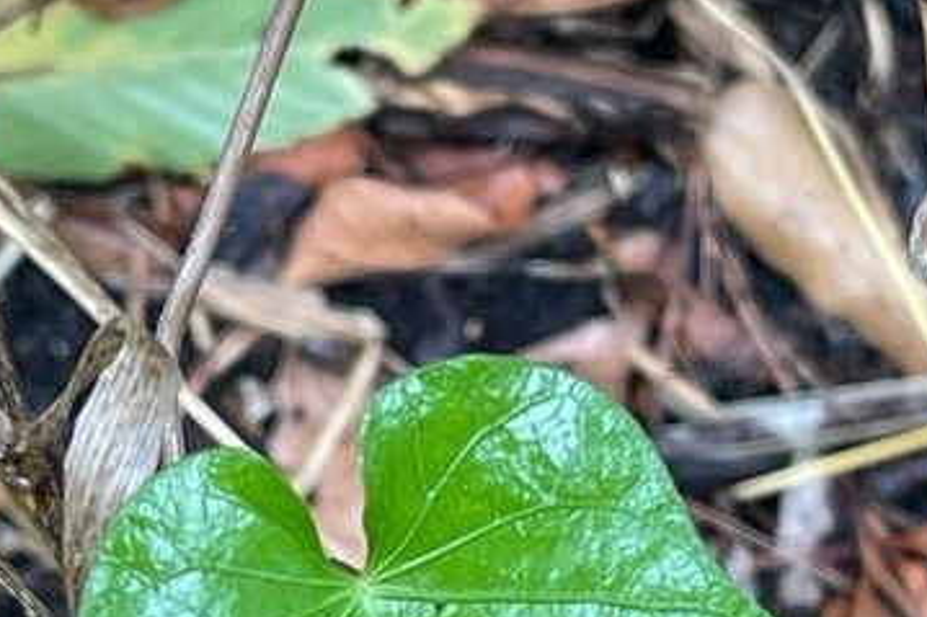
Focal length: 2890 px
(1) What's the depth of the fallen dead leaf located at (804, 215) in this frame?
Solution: 365 millimeters
